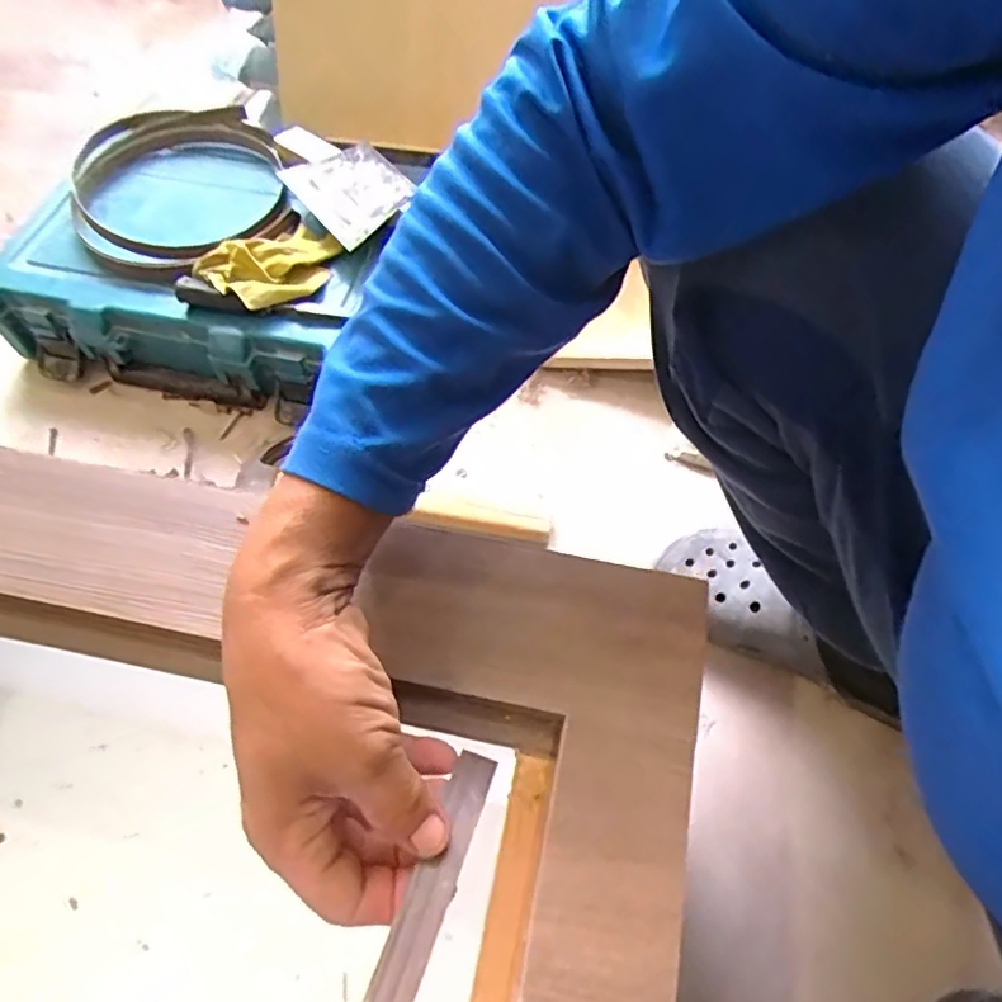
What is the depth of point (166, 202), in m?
0.757
